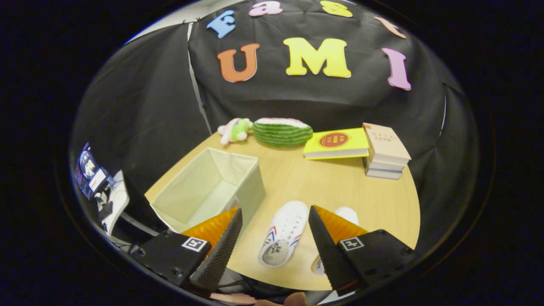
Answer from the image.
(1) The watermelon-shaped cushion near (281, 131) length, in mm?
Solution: around 284 millimeters
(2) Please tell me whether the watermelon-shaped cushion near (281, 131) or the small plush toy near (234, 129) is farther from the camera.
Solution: the small plush toy
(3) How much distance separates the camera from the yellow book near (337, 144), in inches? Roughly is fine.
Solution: around 21 inches
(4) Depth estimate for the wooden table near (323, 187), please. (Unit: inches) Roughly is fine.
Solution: around 18 inches
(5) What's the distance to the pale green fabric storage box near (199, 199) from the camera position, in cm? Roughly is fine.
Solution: around 41 centimeters
